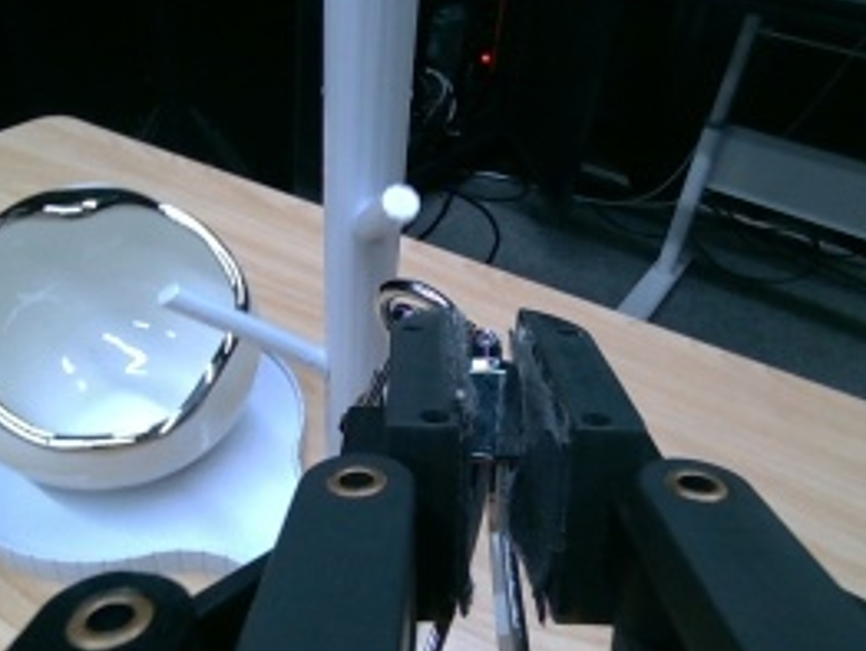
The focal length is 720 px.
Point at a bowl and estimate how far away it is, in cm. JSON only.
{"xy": [97, 388], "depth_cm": 35.9}
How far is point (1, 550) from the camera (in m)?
0.301
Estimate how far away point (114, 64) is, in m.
1.326
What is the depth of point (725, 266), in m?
1.759
